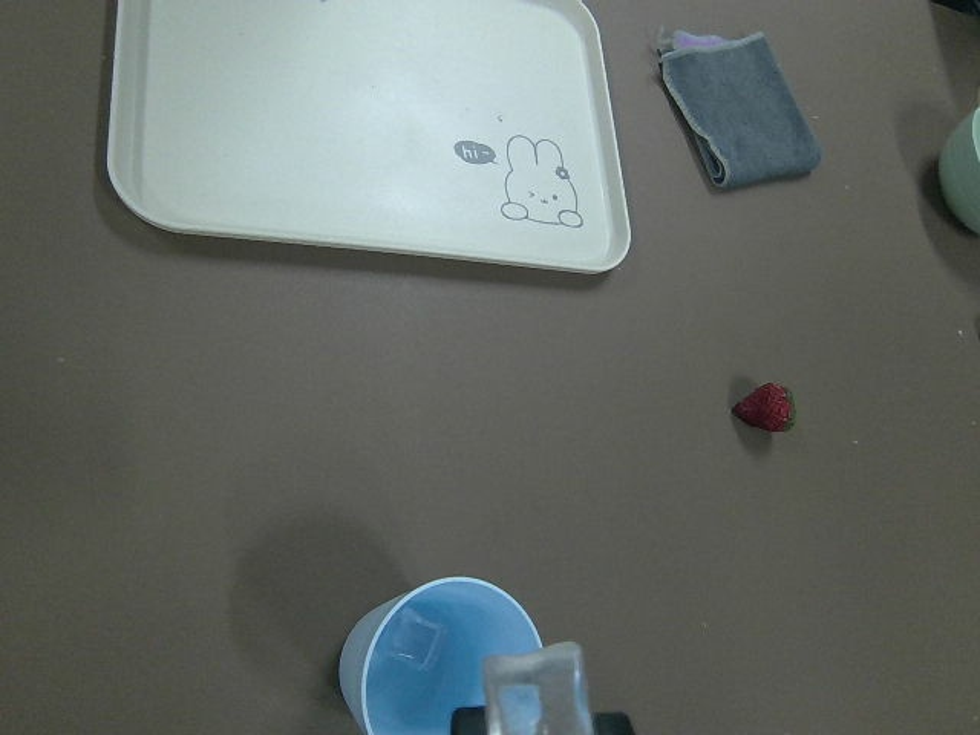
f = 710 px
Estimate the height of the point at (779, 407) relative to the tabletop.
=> 2.7 cm
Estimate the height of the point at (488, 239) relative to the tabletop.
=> 0.0 cm
